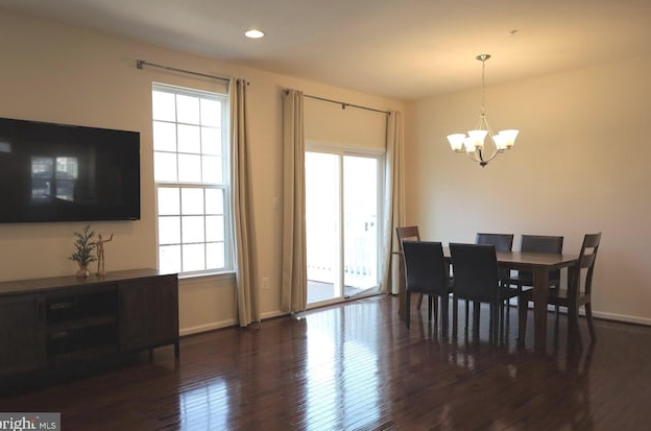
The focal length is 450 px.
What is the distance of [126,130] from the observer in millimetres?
4084

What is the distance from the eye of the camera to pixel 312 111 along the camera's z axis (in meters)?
5.64

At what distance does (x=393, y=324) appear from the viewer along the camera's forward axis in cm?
490

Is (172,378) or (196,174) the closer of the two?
(172,378)

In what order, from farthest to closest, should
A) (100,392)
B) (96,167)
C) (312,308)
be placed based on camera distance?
(312,308), (96,167), (100,392)

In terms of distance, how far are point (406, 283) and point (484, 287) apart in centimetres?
95

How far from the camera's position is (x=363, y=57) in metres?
4.74

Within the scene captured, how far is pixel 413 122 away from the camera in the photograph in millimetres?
6793

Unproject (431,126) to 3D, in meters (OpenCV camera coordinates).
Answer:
(1.54, -1.29, 6.58)

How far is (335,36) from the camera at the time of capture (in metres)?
4.10

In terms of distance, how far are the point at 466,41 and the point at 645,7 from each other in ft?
4.45

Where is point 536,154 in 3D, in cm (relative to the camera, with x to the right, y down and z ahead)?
(259, -74, 556)

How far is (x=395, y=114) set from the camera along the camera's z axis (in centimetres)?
660

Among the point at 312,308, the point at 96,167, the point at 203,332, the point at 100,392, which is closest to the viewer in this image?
the point at 100,392

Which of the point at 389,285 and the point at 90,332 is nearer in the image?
the point at 90,332

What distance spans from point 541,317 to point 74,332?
3919mm

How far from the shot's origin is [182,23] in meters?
3.78

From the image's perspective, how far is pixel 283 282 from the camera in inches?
206

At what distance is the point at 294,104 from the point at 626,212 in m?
3.84

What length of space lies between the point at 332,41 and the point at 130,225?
8.31 ft

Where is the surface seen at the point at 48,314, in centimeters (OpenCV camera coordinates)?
(-210, 75, 342)

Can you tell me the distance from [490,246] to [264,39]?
2.77m

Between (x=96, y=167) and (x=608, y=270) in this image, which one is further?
(x=608, y=270)
